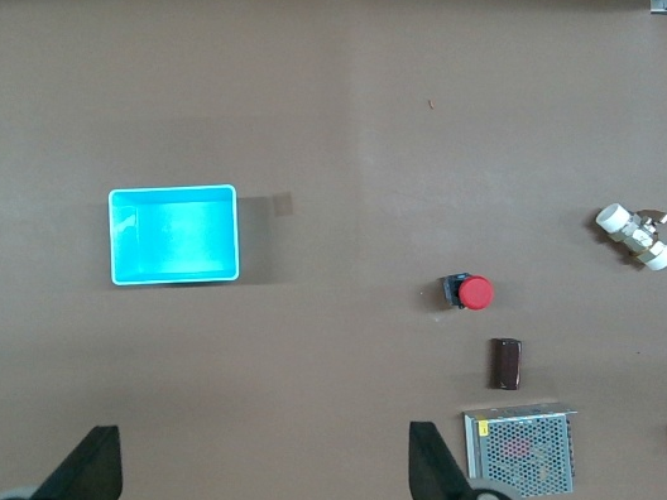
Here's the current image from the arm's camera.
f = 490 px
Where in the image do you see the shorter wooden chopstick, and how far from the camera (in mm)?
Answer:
No shorter wooden chopstick in view, so I can't say.
